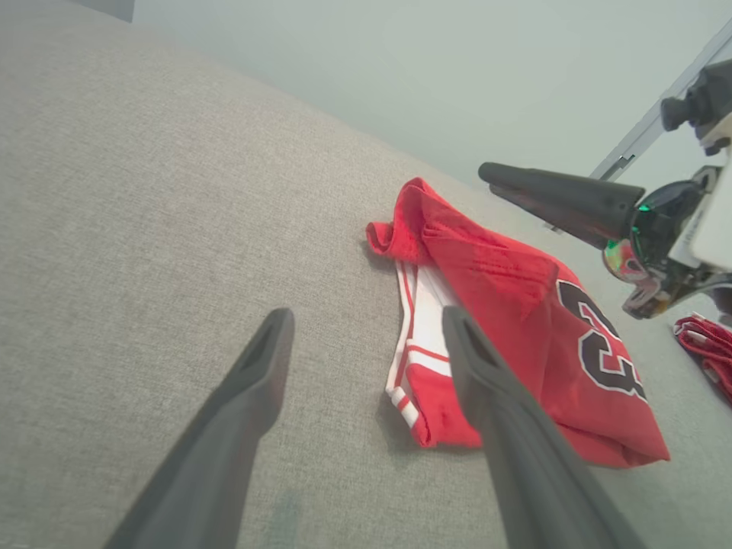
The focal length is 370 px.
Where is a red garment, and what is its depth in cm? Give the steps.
Location: (545, 325)
Endpoints: (401, 190), (668, 454)
Span in pixels = √((668 - 401)² + (454 - 190)²) = 375 px
True span ≈ 25.3 cm
Distance = focal length × true span / span in pixels = 370 × 25.3 / 375 = 25.0 cm
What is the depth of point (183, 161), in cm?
23.8
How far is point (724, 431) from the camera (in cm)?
36.4
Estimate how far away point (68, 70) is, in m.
0.25
